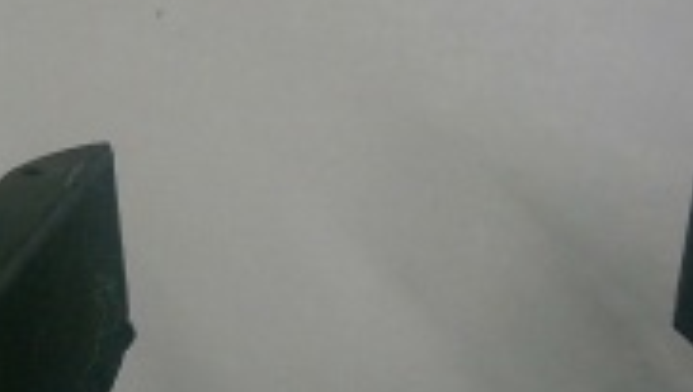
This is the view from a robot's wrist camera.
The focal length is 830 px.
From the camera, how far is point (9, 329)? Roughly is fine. Approximately 7 centimeters.
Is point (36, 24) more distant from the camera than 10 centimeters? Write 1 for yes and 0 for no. 1
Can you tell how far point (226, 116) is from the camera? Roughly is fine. Estimated at 17 centimeters.
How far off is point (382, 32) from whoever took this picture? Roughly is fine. 17 centimeters, roughly.
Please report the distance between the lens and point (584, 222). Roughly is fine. The camera is 14 centimeters from point (584, 222).
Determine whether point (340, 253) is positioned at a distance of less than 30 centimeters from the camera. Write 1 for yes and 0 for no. 1
